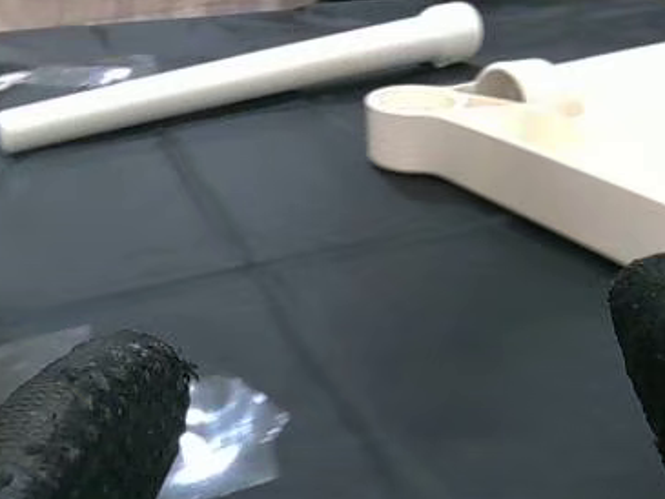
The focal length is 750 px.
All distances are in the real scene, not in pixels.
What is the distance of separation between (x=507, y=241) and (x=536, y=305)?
0.057m

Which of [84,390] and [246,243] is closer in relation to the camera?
[84,390]

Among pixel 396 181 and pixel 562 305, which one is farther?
pixel 396 181

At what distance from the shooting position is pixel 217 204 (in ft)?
1.313

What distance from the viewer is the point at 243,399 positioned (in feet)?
0.844

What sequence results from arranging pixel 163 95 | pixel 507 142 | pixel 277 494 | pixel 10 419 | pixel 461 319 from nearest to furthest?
1. pixel 10 419
2. pixel 277 494
3. pixel 461 319
4. pixel 507 142
5. pixel 163 95

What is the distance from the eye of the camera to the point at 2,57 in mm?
672

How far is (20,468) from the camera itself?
66mm

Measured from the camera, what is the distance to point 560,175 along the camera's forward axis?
13.75 inches

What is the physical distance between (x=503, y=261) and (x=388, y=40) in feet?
1.003

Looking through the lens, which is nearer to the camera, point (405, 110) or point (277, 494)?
point (277, 494)

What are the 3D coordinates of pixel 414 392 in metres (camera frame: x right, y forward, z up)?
(0.029, 0.258, -0.050)

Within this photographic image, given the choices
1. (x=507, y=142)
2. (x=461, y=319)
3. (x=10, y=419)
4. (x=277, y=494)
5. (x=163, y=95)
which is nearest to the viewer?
(x=10, y=419)

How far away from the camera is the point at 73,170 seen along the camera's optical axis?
446 millimetres

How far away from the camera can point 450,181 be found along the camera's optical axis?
416 mm

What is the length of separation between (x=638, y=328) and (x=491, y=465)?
0.472ft

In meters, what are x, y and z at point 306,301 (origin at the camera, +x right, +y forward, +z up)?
(-0.011, 0.313, -0.022)

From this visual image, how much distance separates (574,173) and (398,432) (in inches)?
6.54

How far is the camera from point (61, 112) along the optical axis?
480 millimetres

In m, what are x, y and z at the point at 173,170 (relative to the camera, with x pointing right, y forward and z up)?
(-0.093, 0.442, 0.046)

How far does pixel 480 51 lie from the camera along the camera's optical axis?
67.0 centimetres

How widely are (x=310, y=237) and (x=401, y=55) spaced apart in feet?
0.940

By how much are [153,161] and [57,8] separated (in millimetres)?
895
